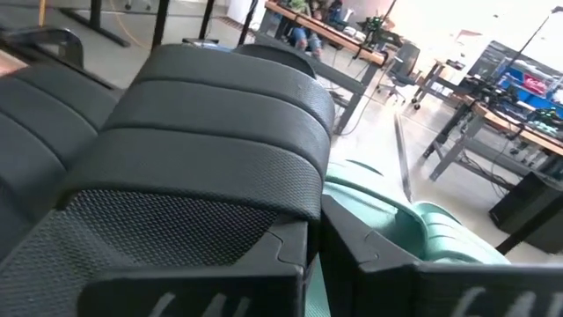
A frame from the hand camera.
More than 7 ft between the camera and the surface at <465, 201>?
yep
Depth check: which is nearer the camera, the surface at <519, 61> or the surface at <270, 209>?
the surface at <270, 209>
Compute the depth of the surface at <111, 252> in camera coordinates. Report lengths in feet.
0.3 ft
